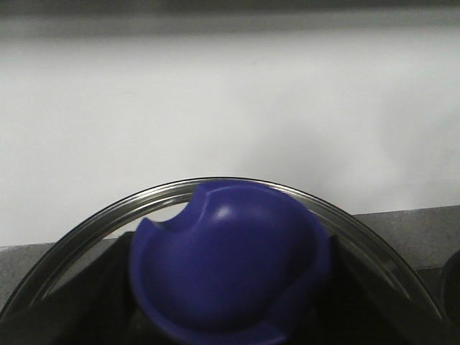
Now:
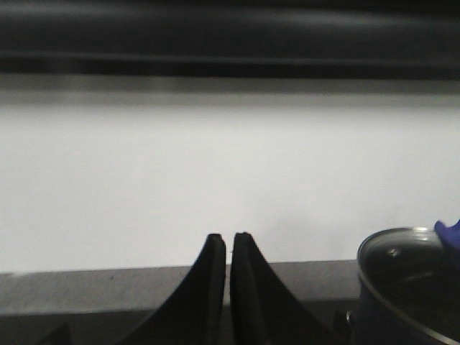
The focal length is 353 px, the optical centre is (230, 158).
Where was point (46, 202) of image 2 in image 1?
[24, 165]
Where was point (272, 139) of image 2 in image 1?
[311, 78]
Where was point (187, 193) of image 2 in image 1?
[200, 149]
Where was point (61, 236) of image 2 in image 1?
[51, 200]
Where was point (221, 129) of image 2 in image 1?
[244, 68]
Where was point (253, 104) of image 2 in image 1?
[289, 30]
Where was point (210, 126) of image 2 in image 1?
[228, 64]
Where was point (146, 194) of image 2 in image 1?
[149, 151]
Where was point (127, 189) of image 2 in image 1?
[124, 147]
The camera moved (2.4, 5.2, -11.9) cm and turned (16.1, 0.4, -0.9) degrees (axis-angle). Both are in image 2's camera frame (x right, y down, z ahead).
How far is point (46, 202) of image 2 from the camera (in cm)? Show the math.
Same point in image 1: (24, 165)
Lens distortion: small
Without the rotation = (24, 165) rotated by (-16.1, -0.4, 0.9) degrees = (10, 264)
Disparity in y = 264 - 202 = 62 px
Pixels from centre = 264 - 158 = 106 px
Depth = (focal length × move down - pixels from centre × move ahead) / disparity = (353 × 5.2 - 106 × (-11.9)) / 62 = (1835.6 - (-1261.4)) / 62 = 3097 / 62 = 50.0 cm
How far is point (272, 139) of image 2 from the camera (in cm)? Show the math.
Same point in image 1: (311, 78)
Lens distortion: small
Without the rotation = (311, 78) rotated by (-16.1, -0.4, 0.9) degrees = (307, 180)
Disparity in y = 180 - 139 = 41 px
Pixels from centre = 180 - 158 = 22 px
Depth = (focal length × move down - pixels from centre × move ahead) / disparity = (353 × 5.2 - 22 × (-11.9)) / 41 = (1835.6 - (-261.8)) / 41 = 2097.4 / 41 = 51.2 cm
